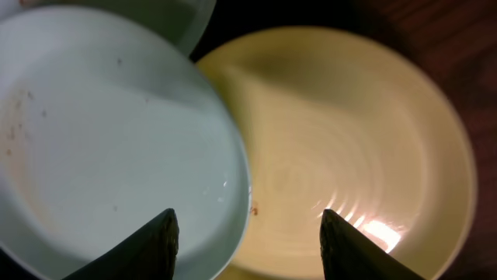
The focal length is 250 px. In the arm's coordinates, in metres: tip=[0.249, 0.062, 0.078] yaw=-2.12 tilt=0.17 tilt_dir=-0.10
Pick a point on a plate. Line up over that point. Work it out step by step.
Plate: pixel (354, 135)
Going straight down, the gripper lands at: (255, 158)
Error right in the image ≈ 0.063 m
Error up in the image ≈ 0.018 m
Image right, in the arm's axes = (cos(yaw), sin(yaw)) = (cos(-2.12), sin(-2.12)) = (-0.522, -0.853)
Image up, in the arm's axes = (-sin(yaw), cos(yaw)) = (0.853, -0.522)
Move = error right · image right + error up · image up = 0.063 · (-0.522, -0.853) + 0.018 · (0.853, -0.522) = (-0.018, -0.063) m
Target = tip + move = (0.249, 0.062) + (-0.018, -0.063) = (0.231, -0.001) m
Length of the move = √((-0.018)² + (-0.063)²) = 0.066 m
Already lined up (within 0.02 m)? 0.066 ≥ 0.02, so no
